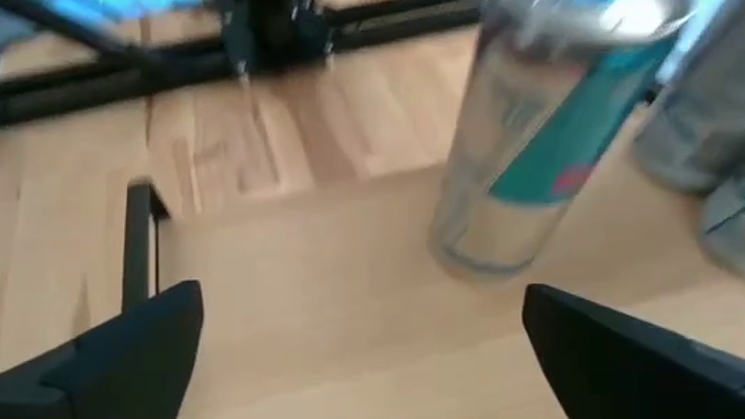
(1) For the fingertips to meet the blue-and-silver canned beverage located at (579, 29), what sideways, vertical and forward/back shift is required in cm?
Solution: 5.4 to the right, 6.2 up, 3.1 forward
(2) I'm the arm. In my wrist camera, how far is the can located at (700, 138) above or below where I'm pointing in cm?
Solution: 1.8 up
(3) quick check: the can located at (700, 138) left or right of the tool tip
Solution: right
